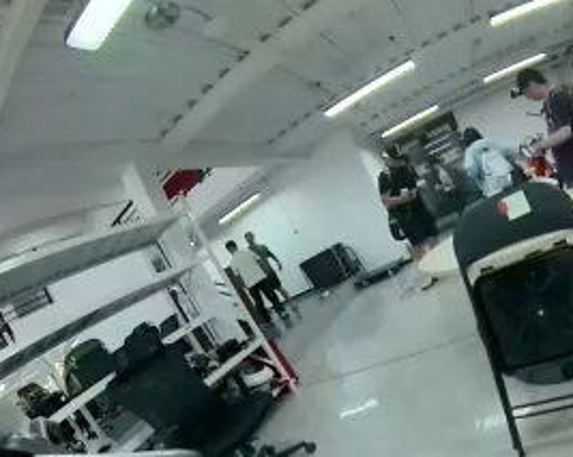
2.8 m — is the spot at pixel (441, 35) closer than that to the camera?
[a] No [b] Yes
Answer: [a]
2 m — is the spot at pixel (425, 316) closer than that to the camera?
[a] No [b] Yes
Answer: [a]
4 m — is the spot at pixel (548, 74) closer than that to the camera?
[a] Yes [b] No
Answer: [b]
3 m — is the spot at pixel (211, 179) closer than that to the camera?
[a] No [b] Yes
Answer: [a]
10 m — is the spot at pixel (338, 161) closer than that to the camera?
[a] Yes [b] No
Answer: [a]
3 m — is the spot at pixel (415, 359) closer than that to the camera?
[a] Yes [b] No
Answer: [a]
